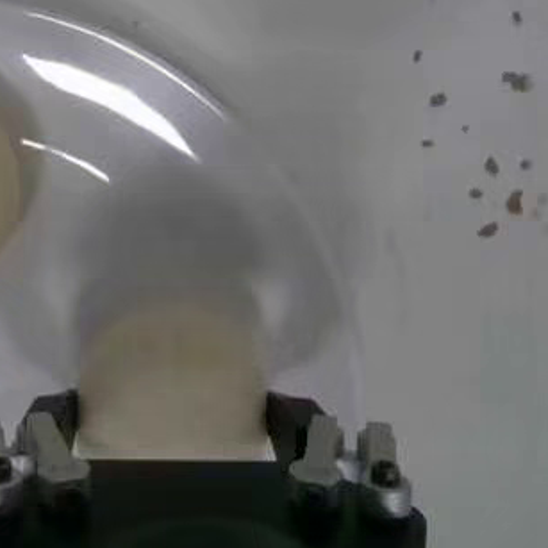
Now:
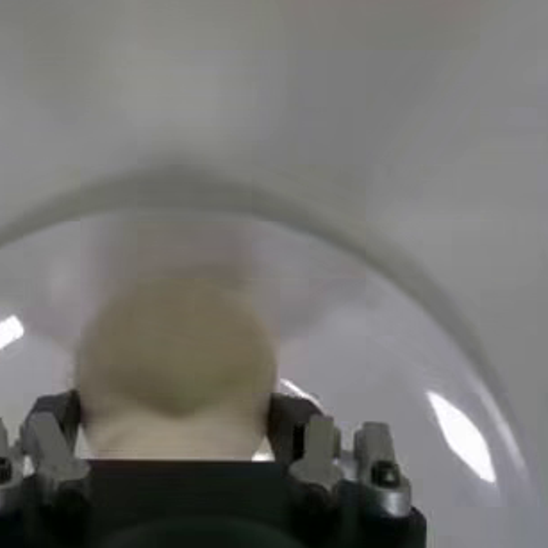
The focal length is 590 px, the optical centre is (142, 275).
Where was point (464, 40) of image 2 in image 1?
out of view
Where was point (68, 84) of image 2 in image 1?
out of view
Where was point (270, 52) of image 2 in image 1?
out of view
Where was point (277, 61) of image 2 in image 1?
out of view
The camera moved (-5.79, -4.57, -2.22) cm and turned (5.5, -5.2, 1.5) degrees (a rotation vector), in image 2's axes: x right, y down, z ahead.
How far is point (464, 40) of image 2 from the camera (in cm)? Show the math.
Same point in image 1: out of view, so can't triangulate
Depth by eye ≈ 28.9 cm
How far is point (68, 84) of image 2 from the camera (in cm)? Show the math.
Same point in image 1: out of view, so can't triangulate
Depth by eye ≈ 28.0 cm
